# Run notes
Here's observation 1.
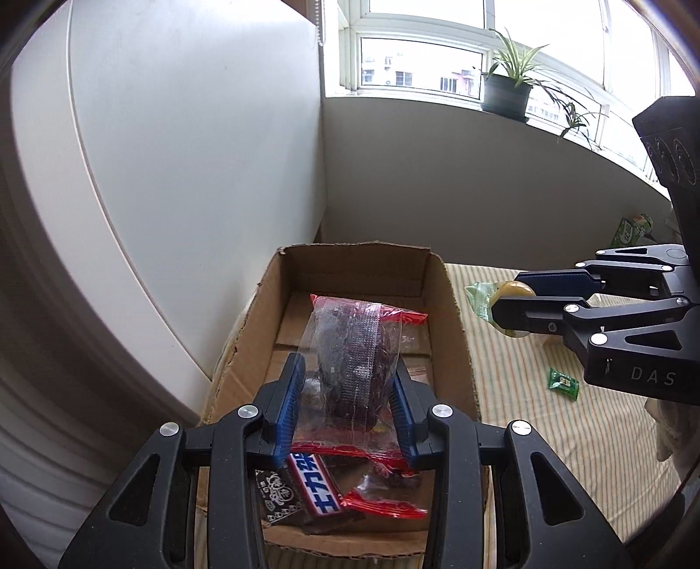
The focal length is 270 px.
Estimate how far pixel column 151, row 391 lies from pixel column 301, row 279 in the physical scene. About 19.5 cm apart.
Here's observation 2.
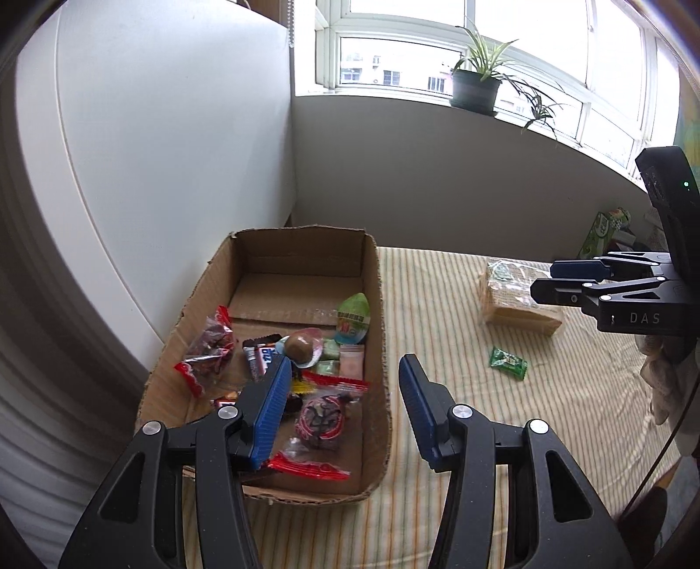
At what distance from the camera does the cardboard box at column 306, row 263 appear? 31.6 cm.
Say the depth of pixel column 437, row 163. 65.3 cm from the camera.
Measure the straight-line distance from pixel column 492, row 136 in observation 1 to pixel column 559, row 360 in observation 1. Just about 59.0 cm.
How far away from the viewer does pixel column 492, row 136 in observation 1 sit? Around 53.7 cm.
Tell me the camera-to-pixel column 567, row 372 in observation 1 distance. Estimated at 21.2 cm.
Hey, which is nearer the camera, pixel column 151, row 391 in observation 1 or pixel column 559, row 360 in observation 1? Pixel column 151, row 391 in observation 1, by the look of it.
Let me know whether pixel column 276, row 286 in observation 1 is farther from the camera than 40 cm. No
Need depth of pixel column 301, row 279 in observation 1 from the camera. Around 29.7 cm.
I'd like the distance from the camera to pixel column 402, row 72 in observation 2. Its depth is about 101.6 cm.
